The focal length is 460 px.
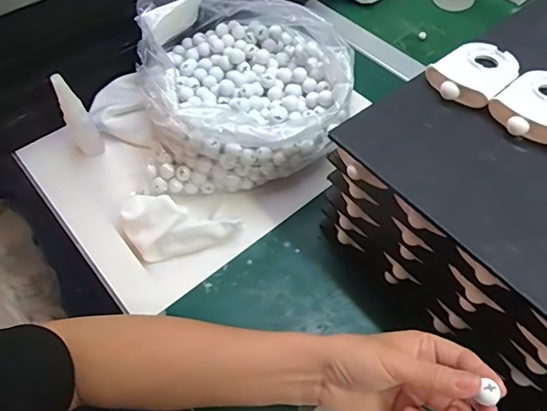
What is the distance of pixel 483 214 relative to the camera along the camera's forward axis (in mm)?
332

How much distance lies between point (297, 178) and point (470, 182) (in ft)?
0.695

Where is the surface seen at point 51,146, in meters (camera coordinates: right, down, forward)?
(-0.268, -0.070, 0.556)

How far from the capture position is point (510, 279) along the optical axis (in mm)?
303

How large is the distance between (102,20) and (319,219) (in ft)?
1.085

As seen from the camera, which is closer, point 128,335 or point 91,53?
point 128,335

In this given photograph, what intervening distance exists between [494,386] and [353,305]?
0.161m

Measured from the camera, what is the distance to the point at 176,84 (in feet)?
1.566

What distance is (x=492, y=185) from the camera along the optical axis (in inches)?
13.59

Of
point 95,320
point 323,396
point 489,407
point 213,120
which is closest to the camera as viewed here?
point 489,407

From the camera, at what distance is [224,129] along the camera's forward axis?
42.8 centimetres

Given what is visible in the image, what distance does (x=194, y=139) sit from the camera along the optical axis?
1.491 ft

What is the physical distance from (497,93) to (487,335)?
0.195 meters

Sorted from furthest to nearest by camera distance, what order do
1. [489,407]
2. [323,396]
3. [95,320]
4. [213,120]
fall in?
[213,120] → [95,320] → [323,396] → [489,407]

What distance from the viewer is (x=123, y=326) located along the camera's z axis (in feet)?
1.224

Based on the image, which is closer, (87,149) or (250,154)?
(250,154)

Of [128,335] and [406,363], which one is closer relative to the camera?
[406,363]

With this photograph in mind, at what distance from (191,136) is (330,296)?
8.13 inches

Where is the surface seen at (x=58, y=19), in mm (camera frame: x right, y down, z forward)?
(-232, -201, 498)

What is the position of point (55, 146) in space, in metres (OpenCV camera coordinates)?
(-0.263, -0.071, 0.557)

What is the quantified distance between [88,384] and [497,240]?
1.056 ft

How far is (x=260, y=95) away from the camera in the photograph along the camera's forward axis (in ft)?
1.640

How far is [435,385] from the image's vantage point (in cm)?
30.6
